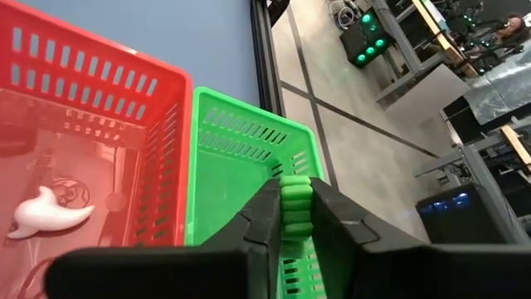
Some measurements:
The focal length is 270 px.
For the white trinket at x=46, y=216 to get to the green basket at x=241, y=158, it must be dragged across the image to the right.
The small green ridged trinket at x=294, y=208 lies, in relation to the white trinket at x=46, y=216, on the right side of it in the image.
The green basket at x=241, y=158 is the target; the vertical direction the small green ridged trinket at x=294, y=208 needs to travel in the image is up.
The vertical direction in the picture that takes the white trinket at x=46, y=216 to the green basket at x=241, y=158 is up.
